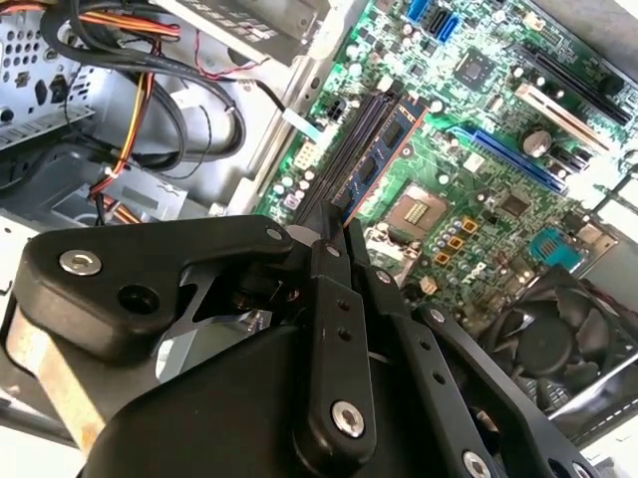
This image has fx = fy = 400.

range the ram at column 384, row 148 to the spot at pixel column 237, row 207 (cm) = 20
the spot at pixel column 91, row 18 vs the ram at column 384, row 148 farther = spot at pixel column 91, row 18
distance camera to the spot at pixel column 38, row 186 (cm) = 24
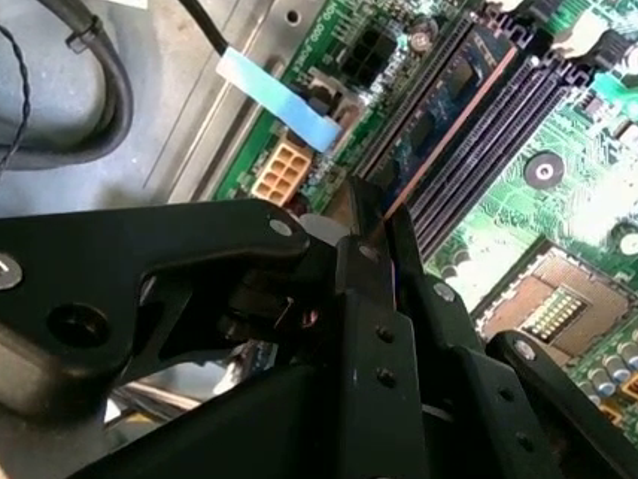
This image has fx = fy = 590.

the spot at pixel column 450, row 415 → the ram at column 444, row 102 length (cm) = 10
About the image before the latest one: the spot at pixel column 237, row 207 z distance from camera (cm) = 34
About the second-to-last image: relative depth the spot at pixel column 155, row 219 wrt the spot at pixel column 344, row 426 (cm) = 23
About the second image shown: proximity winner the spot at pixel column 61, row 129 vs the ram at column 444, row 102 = ram at column 444, row 102
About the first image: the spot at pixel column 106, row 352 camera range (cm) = 6
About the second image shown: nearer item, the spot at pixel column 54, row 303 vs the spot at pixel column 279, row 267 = spot at pixel column 54, row 303
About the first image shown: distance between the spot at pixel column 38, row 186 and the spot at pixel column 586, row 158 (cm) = 38
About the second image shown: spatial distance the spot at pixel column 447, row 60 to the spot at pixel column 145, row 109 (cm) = 10
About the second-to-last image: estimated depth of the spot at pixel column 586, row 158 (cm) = 30
